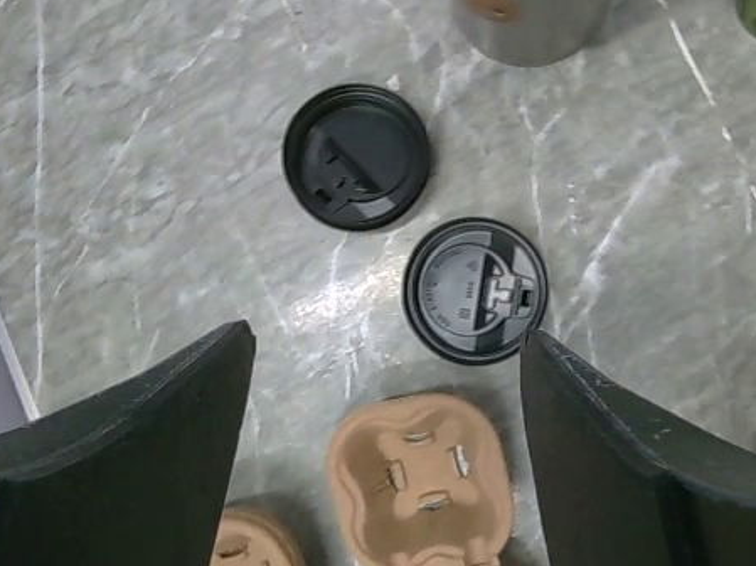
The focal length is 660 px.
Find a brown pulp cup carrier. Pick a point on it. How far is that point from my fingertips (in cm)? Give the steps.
Where the fingertips would meet: at (384, 338), depth ≈ 14.9 cm
Brown pulp cup carrier: at (421, 492), depth ≈ 42.7 cm
Forward = object depth - fingertip depth = 42.7 - 14.9 = 27.8 cm
Right of the fingertips ≈ 1.3 cm
Down from the fingertips ≈ 13.3 cm
Distance = √(forward² + right² + down²) = √(27.8² + 1.3² + 13.3²) = 30.8 cm
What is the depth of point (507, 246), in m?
0.42
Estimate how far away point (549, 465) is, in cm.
11.6
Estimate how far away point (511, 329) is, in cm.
42.0
